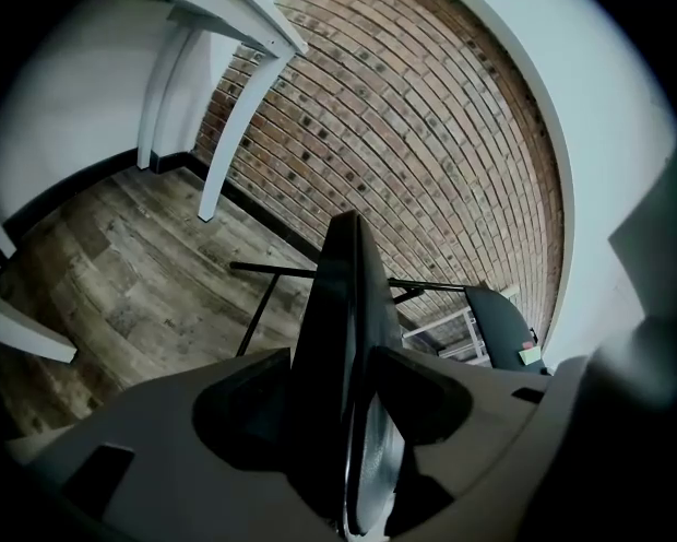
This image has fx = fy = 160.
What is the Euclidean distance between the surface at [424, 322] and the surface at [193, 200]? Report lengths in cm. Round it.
approximately 171cm
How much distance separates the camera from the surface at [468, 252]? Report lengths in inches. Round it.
approximately 31in
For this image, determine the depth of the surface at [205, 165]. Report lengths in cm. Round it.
approximately 62cm
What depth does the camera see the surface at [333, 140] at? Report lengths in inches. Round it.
approximately 22in
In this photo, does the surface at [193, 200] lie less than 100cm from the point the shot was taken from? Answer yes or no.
yes
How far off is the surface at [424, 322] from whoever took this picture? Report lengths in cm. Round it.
approximately 126cm
